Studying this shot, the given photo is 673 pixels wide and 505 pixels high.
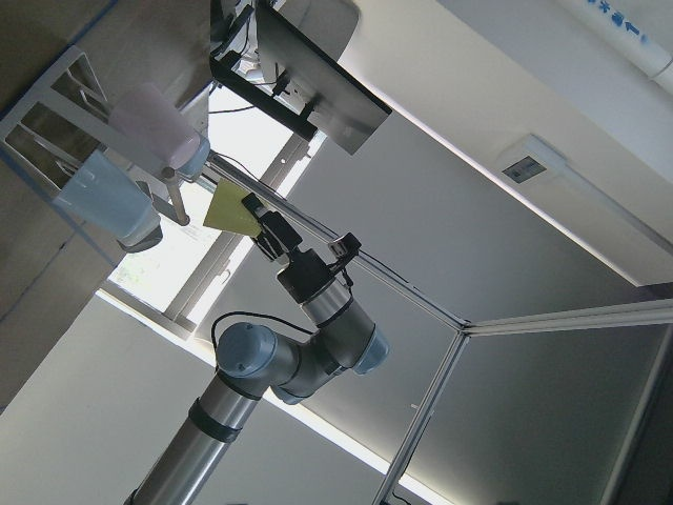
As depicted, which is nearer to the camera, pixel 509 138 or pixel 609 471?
pixel 509 138

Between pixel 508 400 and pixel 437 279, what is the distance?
771mm

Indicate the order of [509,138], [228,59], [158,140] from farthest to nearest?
[509,138]
[228,59]
[158,140]

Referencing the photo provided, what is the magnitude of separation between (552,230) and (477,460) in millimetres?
1390

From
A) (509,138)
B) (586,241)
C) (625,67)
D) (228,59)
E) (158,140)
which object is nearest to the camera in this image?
(158,140)

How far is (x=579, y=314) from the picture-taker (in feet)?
3.271

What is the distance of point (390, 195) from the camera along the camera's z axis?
2.741 metres

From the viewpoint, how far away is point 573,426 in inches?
109.25

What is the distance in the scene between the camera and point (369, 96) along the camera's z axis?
0.928m

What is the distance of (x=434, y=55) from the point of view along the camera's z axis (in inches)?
91.60

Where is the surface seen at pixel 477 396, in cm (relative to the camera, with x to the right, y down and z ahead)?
(76.9, 76.9, 267.1)

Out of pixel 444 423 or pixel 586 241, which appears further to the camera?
pixel 586 241

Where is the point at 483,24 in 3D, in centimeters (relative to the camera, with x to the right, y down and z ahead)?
(62.7, -98.9, 209.4)

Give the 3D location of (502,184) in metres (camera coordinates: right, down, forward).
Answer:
(0.970, -0.416, 2.876)

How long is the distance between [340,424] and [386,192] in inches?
49.70

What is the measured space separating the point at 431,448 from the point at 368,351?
2075mm

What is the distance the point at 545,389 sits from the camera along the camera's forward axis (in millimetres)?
2764

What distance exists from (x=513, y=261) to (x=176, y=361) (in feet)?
6.313

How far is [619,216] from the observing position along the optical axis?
255.0cm

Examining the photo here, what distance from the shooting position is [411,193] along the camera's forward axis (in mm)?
2767

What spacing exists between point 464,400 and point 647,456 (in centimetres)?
110.9

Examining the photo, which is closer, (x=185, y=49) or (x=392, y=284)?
(x=185, y=49)

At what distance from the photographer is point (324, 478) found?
7.695 ft
